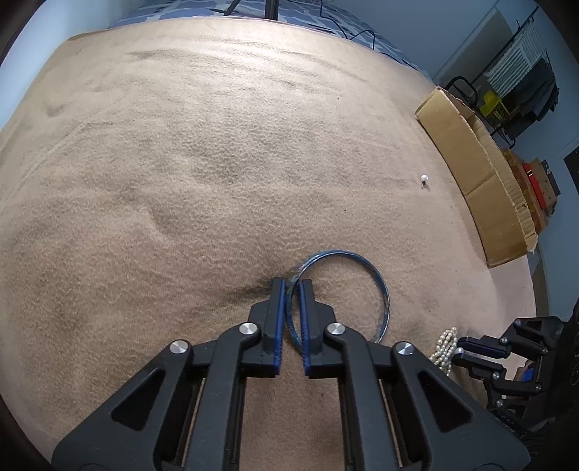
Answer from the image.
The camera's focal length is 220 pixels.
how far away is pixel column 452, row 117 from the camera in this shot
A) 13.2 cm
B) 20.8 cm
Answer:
B
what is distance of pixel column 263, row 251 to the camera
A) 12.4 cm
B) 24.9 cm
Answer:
A
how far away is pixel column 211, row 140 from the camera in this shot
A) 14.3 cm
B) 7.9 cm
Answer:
A
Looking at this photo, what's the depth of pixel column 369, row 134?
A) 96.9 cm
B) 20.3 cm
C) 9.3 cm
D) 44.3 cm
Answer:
B
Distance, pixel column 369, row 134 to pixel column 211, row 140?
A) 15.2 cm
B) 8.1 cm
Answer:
A
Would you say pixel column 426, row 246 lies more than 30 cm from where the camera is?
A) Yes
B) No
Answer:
B
